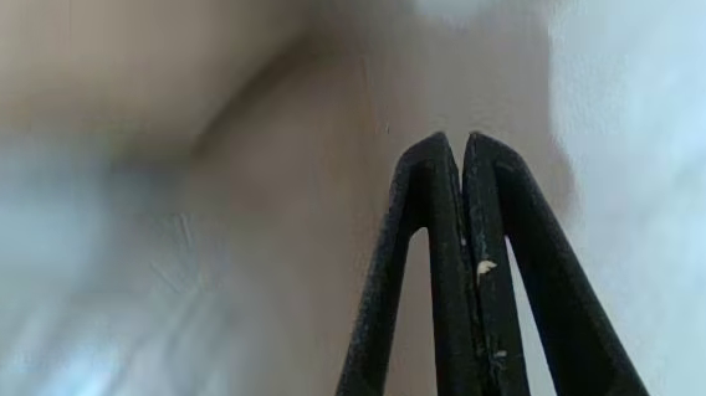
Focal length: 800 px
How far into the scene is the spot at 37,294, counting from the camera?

The spot at 37,294 sits about 24.2 cm away.

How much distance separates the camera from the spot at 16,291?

The spot at 16,291 sits about 24.2 cm away.

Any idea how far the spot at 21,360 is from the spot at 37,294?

About 2.1 cm.

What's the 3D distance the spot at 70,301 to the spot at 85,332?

It comes to 1.0 cm.

